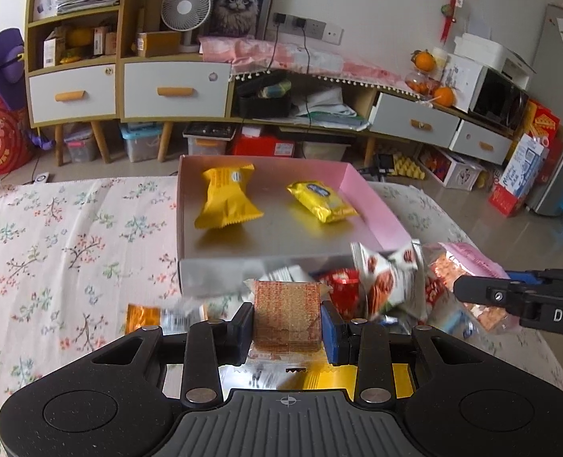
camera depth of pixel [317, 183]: 421 millimeters
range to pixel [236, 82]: 918 millimeters
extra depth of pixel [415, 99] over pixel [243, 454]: 1023 millimeters
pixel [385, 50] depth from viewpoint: 1167 millimeters
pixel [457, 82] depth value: 1136 millimeters
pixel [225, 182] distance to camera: 334 millimeters
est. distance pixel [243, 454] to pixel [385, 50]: 1517 millimeters
